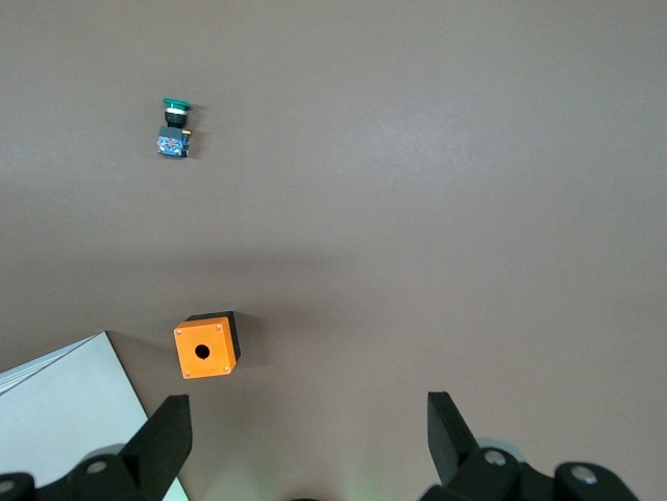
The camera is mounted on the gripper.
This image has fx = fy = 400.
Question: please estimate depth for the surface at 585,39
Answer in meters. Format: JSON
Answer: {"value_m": 0.566}

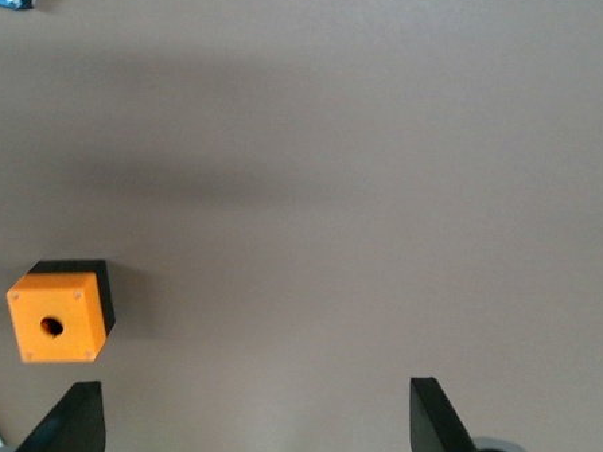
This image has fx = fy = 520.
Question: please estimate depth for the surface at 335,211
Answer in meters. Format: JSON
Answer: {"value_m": 0.514}

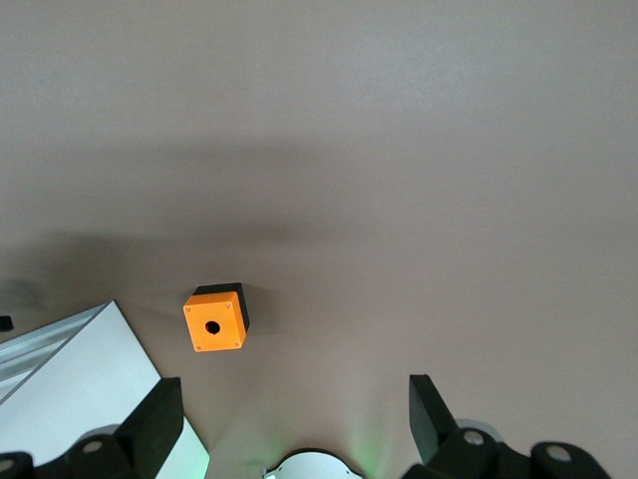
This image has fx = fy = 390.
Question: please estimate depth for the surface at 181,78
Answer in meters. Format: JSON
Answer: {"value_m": 0.500}

